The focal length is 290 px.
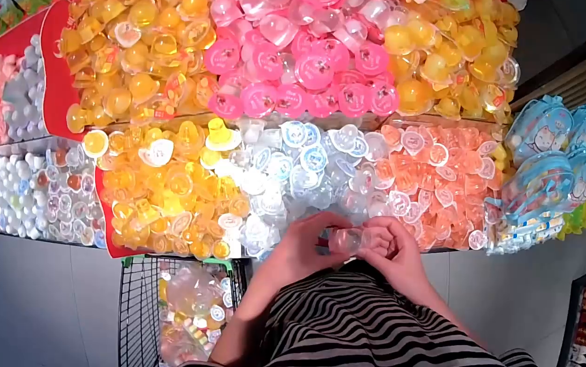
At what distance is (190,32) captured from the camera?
389 millimetres

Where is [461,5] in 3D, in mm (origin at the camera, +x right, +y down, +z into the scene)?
(303, -320, 372)

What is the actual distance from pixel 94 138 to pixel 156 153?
13.9 cm

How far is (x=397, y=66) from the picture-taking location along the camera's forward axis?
16.81 inches

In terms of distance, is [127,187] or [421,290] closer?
[421,290]

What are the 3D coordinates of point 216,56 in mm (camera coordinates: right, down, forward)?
(-119, -204, 415)

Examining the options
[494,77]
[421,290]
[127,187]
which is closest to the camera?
[421,290]

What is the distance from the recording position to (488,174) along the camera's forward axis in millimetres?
538

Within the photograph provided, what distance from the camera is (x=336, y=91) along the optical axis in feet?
1.429

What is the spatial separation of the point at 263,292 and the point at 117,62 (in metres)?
0.461

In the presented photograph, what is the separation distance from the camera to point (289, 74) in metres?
0.434

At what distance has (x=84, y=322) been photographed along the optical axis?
143.0 centimetres

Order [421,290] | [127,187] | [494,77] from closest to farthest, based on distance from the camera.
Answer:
[421,290] → [494,77] → [127,187]

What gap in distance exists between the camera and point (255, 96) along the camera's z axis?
0.435 metres

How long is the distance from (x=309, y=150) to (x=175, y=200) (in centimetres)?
27.2

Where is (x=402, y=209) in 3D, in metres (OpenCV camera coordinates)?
(0.224, 0.050, 0.552)

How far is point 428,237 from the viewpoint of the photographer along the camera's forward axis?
593 mm

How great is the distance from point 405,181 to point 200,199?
0.414 m

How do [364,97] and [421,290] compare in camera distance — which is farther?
[364,97]

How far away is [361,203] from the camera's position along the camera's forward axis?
21.62 inches

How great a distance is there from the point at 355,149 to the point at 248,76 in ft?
0.742

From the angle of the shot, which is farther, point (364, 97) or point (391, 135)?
point (391, 135)

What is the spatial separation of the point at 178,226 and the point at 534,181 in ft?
2.454
